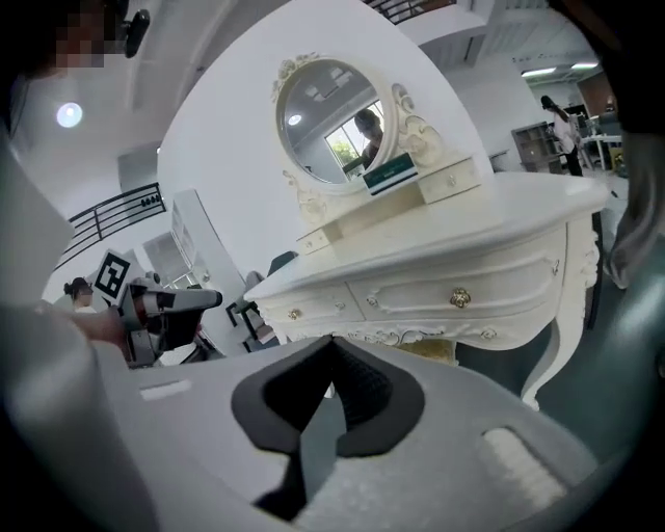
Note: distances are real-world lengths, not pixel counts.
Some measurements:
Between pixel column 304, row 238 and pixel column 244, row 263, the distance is 40.0 inches.
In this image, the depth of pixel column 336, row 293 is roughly 13.7 inches.
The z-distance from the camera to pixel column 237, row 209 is 41.7 inches.
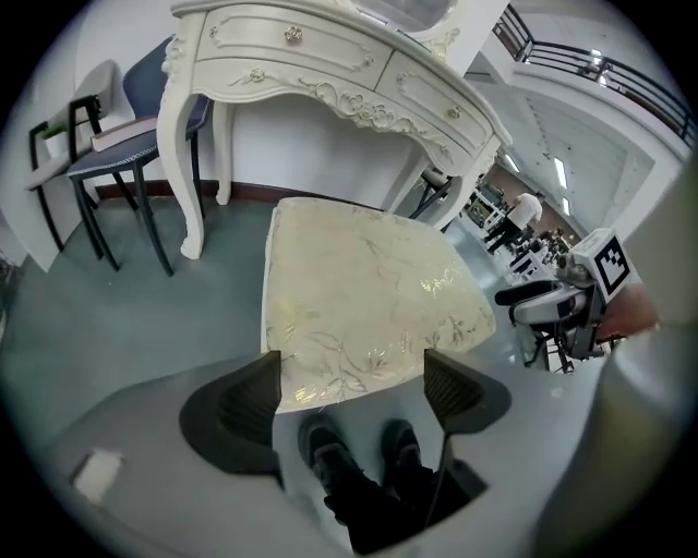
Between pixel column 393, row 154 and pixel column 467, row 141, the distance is 19.1 inches.
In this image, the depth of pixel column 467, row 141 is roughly 13.1 inches.
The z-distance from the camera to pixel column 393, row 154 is 28.8 inches.
